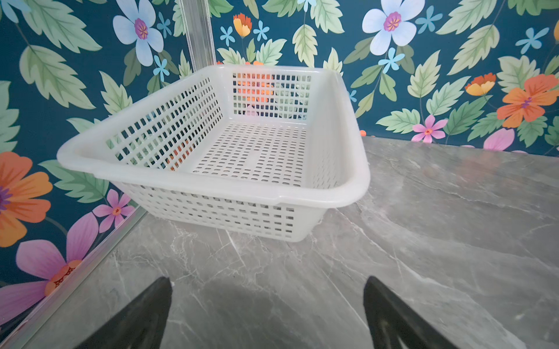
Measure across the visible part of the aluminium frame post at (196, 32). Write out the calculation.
Actual size ≈ 5.2 cm
Edges: (185, 35), (211, 30)
Size in the image = √((211 − 185)² + (35 − 30)²) = 26 px
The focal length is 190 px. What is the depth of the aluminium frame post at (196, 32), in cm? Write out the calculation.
Depth = focal length × actual size / size in the image = 190 × 5.2 / 26 = 38.0 cm
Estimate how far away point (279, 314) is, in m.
0.170
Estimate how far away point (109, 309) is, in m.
0.175
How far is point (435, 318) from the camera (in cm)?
16.6
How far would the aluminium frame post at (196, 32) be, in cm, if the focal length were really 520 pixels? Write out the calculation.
Depth = focal length × actual size / size in the image = 520 × 5.2 / 26 = 104.0 cm
